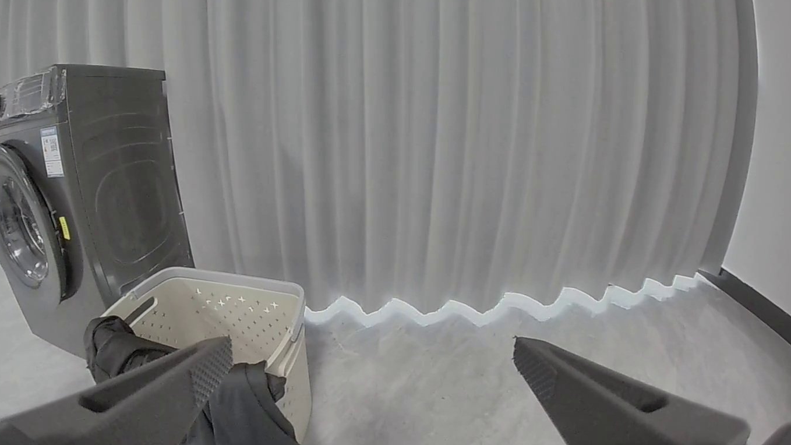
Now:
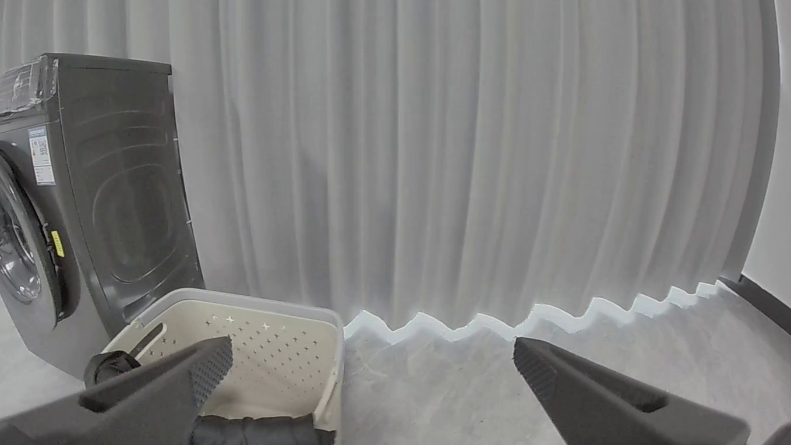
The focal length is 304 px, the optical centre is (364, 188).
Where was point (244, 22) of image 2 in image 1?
[229, 33]
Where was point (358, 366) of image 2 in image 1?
[333, 345]
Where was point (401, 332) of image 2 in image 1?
[375, 315]
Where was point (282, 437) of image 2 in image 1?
[237, 377]
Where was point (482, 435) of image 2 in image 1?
[442, 410]
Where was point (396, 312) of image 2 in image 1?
[369, 296]
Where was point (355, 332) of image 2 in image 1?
[333, 316]
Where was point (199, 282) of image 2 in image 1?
[189, 266]
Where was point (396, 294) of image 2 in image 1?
[369, 279]
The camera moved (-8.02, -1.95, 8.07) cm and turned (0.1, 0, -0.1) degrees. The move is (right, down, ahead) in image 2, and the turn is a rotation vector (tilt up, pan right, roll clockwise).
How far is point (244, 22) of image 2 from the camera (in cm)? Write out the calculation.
Match in image 1: (229, 33)
Lens distortion: too large to triangulate
Depth ≈ 68.3 cm
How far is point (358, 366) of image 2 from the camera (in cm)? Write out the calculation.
Match in image 1: (333, 345)
Lens distortion: too large to triangulate
Depth ≈ 79.6 cm
